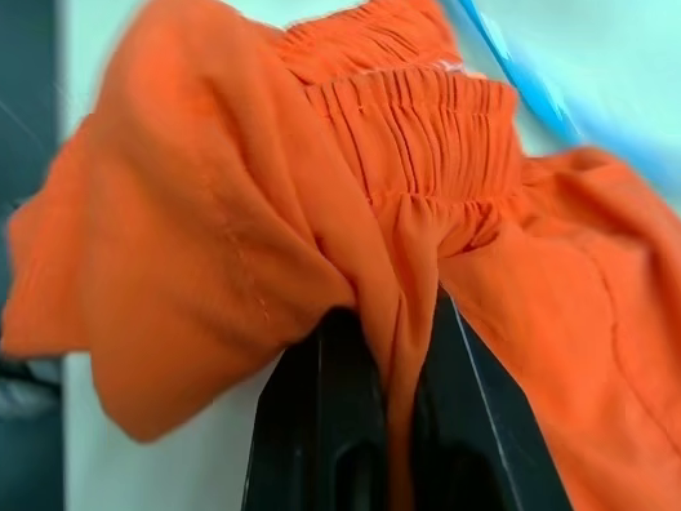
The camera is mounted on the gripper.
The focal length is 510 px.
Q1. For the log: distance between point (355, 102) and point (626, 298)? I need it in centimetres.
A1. ~8.2 centimetres

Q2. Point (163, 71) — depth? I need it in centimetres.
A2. ~7.1 centimetres

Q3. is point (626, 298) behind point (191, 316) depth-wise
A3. Yes

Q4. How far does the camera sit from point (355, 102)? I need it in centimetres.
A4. ~8.9 centimetres

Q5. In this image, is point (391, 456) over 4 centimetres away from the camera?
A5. Yes

